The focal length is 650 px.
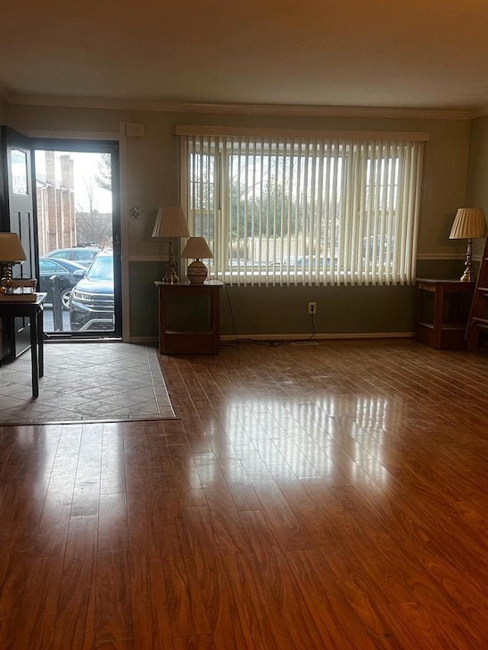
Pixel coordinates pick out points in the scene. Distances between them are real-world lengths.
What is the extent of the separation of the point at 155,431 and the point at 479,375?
9.64ft

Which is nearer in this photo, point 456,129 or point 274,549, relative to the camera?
point 274,549

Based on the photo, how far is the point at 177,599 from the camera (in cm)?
213

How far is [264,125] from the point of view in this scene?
268 inches

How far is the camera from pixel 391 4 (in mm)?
3691

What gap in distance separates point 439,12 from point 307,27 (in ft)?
2.56

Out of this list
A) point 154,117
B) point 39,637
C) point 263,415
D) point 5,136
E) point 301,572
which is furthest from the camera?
point 154,117

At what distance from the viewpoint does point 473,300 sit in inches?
257

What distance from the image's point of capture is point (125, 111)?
21.6 feet

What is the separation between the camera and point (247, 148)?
675cm

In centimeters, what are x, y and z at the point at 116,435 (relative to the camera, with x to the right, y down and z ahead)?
(-75, 65, 382)

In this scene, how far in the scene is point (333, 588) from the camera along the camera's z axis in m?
2.21

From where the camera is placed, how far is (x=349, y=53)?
15.4ft

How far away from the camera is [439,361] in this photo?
6070mm

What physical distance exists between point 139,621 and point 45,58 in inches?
167

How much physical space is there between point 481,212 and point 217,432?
13.8 ft

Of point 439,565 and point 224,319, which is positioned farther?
point 224,319

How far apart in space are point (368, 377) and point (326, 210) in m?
2.29

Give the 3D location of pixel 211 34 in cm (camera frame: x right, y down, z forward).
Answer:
(-21, -187, 426)

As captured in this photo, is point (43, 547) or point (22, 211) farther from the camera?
point (22, 211)

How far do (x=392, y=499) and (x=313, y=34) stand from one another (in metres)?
2.95

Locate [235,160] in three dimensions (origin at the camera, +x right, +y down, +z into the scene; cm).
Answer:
(-8, -169, 677)

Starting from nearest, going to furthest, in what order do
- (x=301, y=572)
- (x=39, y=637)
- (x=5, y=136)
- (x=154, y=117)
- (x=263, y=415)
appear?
(x=39, y=637)
(x=301, y=572)
(x=263, y=415)
(x=5, y=136)
(x=154, y=117)
